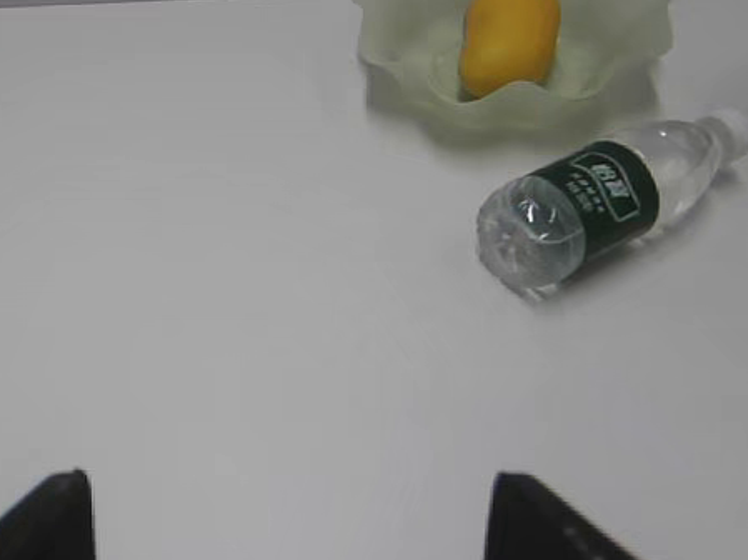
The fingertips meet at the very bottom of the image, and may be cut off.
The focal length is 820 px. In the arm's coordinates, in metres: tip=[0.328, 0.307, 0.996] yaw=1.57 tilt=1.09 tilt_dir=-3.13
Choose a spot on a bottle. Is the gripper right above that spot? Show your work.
Bottle: pixel (602, 210)
Where the gripper would land: below the picture
Gap right in the picture ~ 0.161 m
Gap up in the picture ~ 0.263 m
Picture right, in the arm's axes = (cos(yaw), sin(yaw)) = (cos(1.57), sin(1.57)) = (0.001, 1.000)
Picture up, in the arm's axes = (-sin(yaw), cos(yaw)) = (-1.000, 0.001)
Move = gap right * picture right + gap up * picture up = 0.161 * (0.001, 1.000) + 0.263 * (-1.000, 0.001) = (-0.263, 0.161) m
Goal = tip + move = (0.328, 0.307) + (-0.263, 0.161) = (0.065, 0.468) m
Length of the move = sqrt((-0.263)**2 + 0.161**2) = 0.308 m
Lined up (within 0.02 m)? 0.308 >= 0.02, so no
